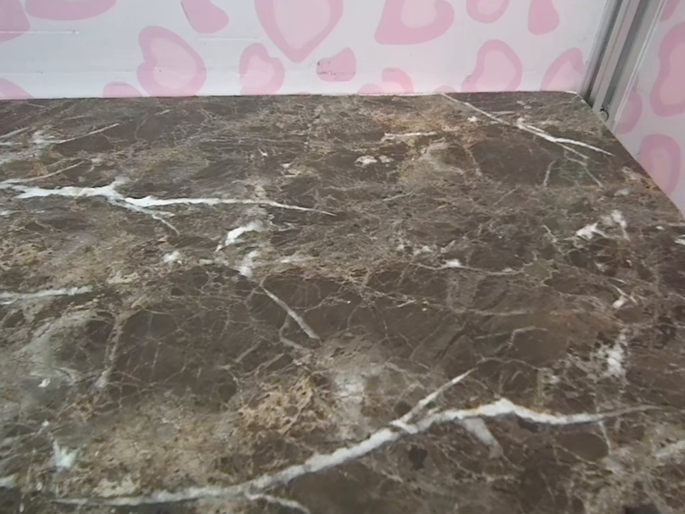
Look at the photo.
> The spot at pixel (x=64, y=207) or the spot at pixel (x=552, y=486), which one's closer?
The spot at pixel (x=552, y=486).
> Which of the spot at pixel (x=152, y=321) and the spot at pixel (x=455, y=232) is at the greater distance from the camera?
The spot at pixel (x=455, y=232).
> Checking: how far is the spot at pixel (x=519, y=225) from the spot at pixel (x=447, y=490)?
6.5 inches.
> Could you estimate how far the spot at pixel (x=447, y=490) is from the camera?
7.2 inches.
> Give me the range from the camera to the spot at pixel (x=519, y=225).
11.3 inches.
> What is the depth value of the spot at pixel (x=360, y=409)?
8.1 inches.
